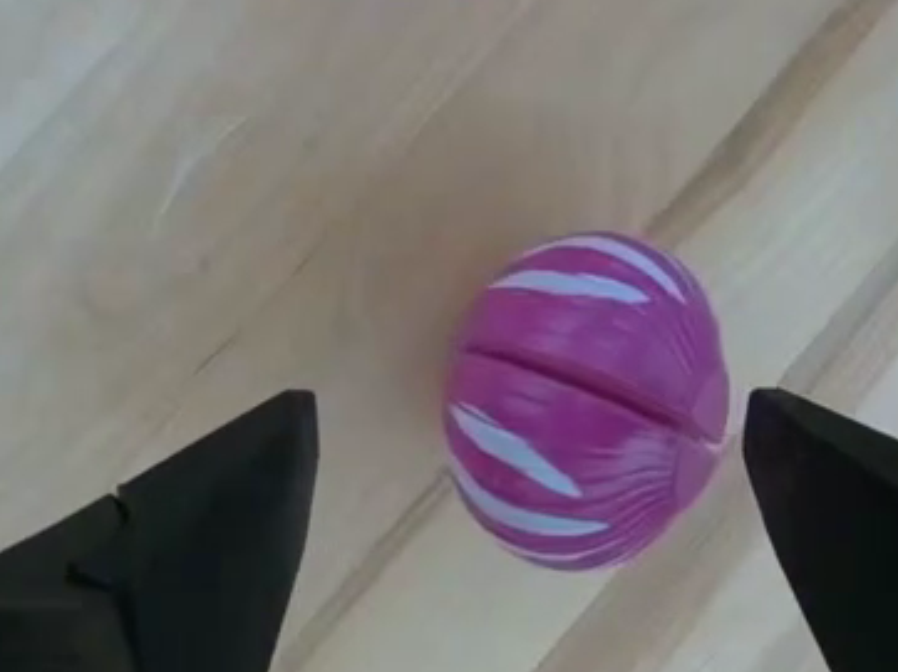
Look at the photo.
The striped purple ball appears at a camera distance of 11.2 centimetres.
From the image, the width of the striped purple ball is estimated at 4.3 centimetres.
